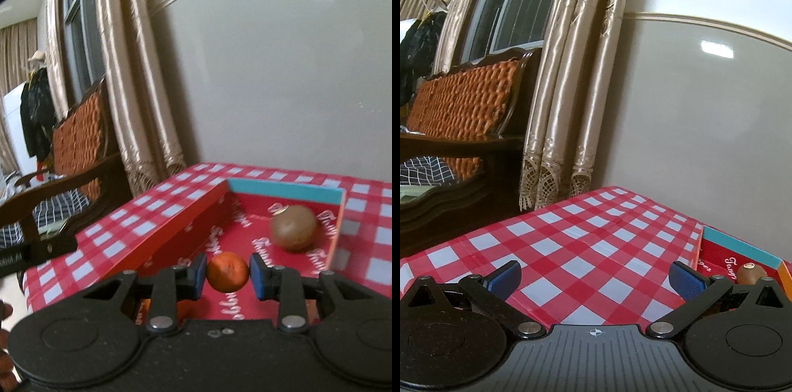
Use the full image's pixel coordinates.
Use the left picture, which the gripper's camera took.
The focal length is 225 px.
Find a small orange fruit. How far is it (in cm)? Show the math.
Pixel: (228, 272)
Endpoints: (227, 251), (227, 292)
Span in pixels = 292 - 251 = 41 px
Physical span ≈ 2.3 cm
Distance = focal length * physical span / span in pixels = 225 * 2.3 / 41 = 12.6 cm
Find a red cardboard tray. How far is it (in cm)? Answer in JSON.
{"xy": [173, 229], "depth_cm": 23.8}
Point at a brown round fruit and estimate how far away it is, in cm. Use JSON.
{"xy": [294, 227], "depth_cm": 22.0}
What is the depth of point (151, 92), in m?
0.547
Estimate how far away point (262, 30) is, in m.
0.366
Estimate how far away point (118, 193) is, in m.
0.741
